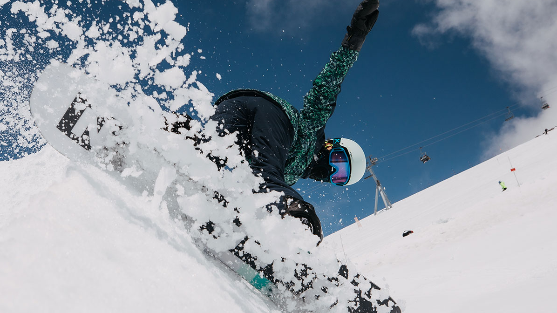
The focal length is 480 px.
What's the range from the camera to the snow pants (m)? Round it. -> The depth of the snow pants is 2.1 m.
Measure the straight-line distance from the snowboard at <200, 195> to the snow pants at <259, 137>. (in m) Round it. -> The actual distance between the snowboard at <200, 195> and the snow pants at <259, 137> is close to 0.7 m.
What's the range from the camera to the snowboard (m)? Round it. -> From where the picture was taken, the snowboard is about 1.5 m away.
What's the z-distance of the point at <94, 93> from the camera (m)? Round it. -> Along the camera's viewing axis, the point at <94, 93> is 1.7 m out.
How far is the point at <97, 136> from me, looking through this camera (m)? Round it. -> From the viewpoint of this photo, the point at <97, 136> is 1.6 m away.
